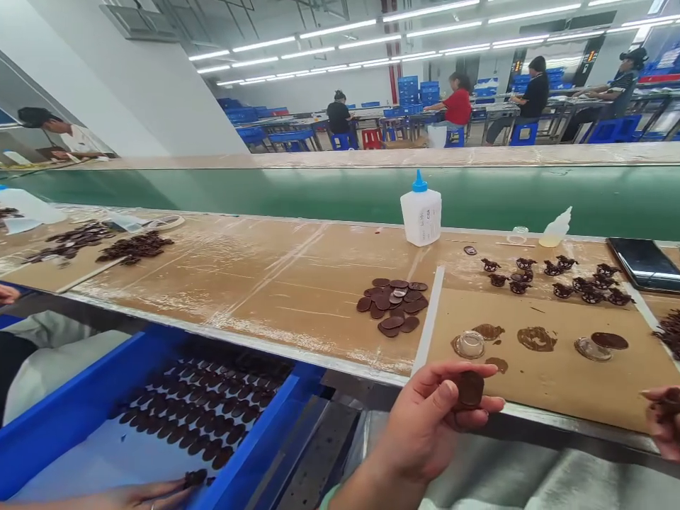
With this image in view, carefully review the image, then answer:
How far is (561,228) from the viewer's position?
0.333 meters

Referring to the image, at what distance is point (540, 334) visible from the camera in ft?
0.817

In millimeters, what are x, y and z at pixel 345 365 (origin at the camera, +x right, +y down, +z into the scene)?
(11, 199, 316)

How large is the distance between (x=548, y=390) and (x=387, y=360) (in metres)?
0.194

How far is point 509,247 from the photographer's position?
40.1cm

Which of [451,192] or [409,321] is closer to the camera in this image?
[409,321]

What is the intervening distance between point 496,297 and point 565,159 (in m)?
0.974

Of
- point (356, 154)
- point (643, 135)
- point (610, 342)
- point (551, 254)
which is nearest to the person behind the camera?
point (610, 342)

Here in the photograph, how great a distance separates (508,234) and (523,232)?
0.116 feet

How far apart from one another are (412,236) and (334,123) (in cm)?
437.7

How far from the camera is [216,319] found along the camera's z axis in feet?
1.547

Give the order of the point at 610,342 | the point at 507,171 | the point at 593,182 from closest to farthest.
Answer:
1. the point at 610,342
2. the point at 593,182
3. the point at 507,171

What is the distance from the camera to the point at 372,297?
15.44 inches

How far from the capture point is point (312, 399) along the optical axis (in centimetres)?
49.2

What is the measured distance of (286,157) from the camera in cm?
161.7

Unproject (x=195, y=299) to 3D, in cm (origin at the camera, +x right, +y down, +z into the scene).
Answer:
(-27.1, 11.6, 53.8)

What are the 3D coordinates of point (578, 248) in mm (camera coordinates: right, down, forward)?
(478, -17, 344)

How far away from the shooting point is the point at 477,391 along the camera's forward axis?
0.573ft

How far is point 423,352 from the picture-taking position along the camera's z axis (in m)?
0.291

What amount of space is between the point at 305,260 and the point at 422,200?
30.6cm

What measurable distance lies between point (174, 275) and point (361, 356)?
525mm

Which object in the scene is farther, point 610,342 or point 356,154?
point 356,154
